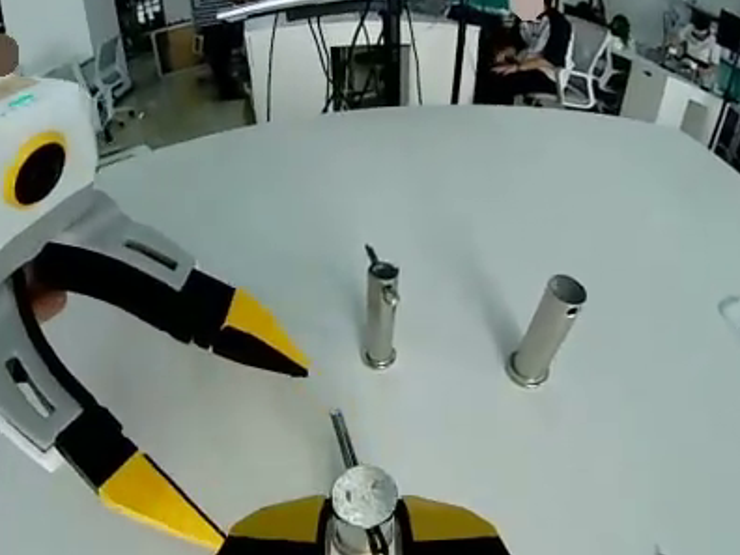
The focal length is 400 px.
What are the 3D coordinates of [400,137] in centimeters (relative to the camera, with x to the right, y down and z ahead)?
(3.7, -16.4, 44.0)

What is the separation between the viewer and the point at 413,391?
0.647ft

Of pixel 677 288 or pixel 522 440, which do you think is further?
pixel 677 288

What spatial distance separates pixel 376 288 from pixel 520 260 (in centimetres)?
15.3

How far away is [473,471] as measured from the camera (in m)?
0.164

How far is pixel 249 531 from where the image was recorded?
0.256ft

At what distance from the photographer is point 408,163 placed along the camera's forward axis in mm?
389

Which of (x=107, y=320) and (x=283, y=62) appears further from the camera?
(x=283, y=62)

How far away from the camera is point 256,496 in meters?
0.153

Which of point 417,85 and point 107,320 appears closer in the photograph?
point 107,320

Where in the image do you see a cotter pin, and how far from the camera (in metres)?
(341, 434), 0.176 metres

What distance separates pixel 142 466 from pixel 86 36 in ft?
11.618

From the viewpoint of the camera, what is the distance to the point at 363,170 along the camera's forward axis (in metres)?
0.376

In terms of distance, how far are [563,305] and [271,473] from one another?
15.3cm

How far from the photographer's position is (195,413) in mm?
183

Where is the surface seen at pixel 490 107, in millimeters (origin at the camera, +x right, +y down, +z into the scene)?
(189, -268, 558)

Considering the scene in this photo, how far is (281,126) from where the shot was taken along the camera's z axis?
1.566 feet

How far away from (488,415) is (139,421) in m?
0.187
